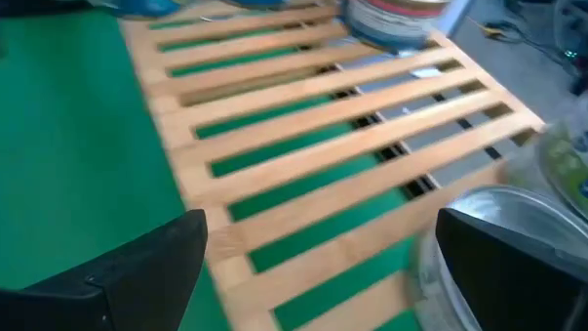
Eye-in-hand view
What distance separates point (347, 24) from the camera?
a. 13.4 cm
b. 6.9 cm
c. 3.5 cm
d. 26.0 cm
d. 26.0 cm
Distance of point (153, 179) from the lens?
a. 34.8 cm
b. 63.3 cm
a. 34.8 cm
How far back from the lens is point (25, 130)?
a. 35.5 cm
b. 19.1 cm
a. 35.5 cm
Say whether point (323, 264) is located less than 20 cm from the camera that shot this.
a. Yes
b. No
a. Yes
